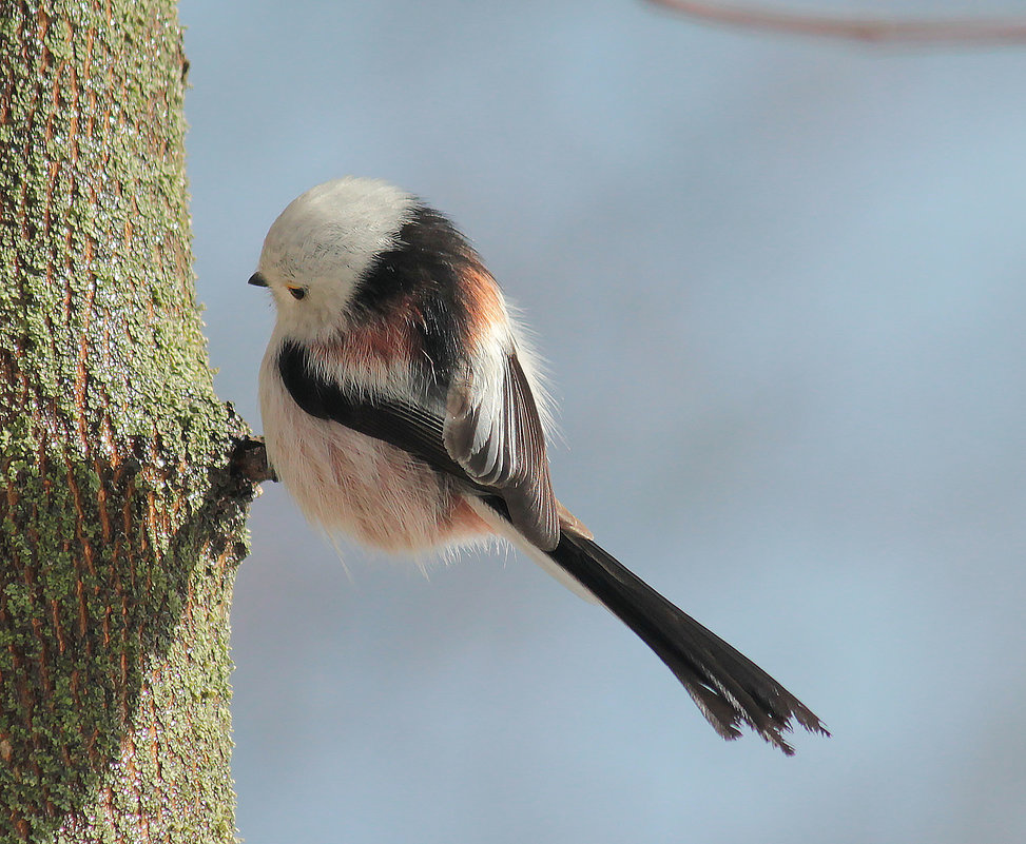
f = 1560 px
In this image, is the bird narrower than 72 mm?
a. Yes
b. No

a

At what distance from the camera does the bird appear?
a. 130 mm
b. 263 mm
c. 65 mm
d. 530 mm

b

